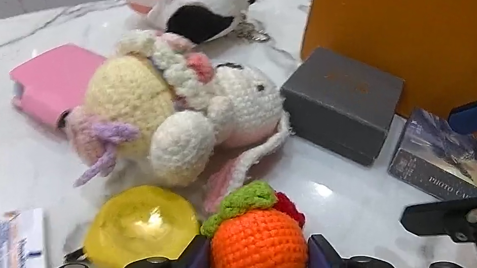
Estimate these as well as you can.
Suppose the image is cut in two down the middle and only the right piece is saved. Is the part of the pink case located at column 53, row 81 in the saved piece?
No.
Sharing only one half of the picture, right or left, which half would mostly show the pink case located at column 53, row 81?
Left.
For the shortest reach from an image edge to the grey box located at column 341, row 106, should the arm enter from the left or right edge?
Right.
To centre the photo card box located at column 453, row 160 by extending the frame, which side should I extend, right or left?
Right.
